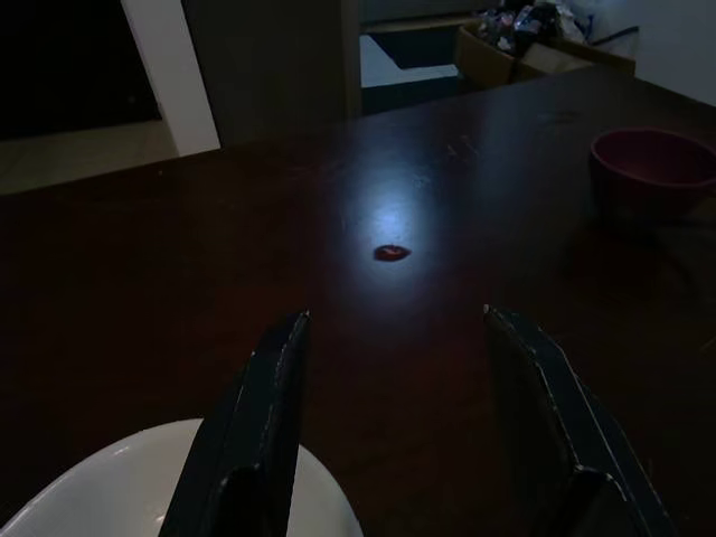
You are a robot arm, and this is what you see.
Q: camera to the point at (342, 309) distance pls
Answer in a sentence.
A: The point at (342, 309) sits about 330 mm away.
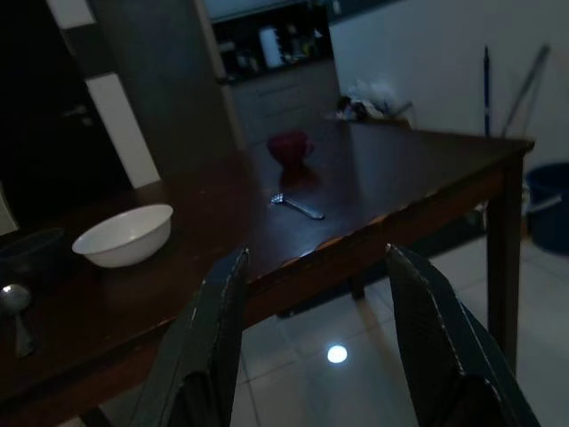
Q: camera to the point at (408, 318) distance pls
Answer in a sentence.
A: The point at (408, 318) sits about 91 mm away.
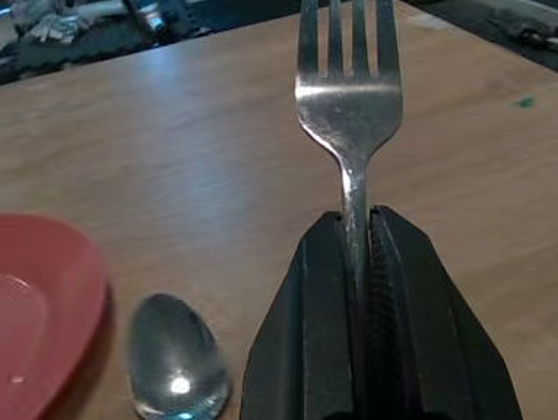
Q: camera to the tines at (348, 73) distance pls
Answer in a sentence.
A: The tines at (348, 73) sits about 128 mm away.
